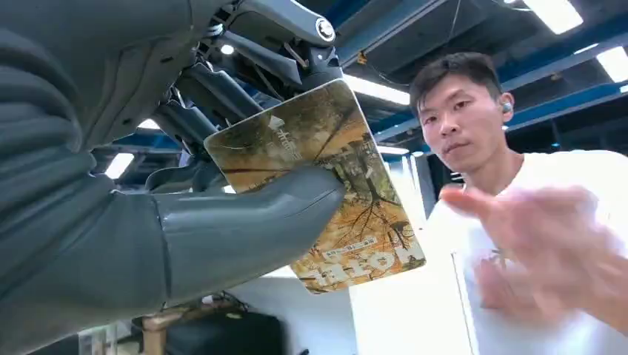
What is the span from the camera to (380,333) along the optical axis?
0.997 feet

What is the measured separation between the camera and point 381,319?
0.307 meters

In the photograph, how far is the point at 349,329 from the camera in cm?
52.6

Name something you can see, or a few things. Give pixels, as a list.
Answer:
- card (361, 198)

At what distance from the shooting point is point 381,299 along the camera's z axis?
30.9 centimetres
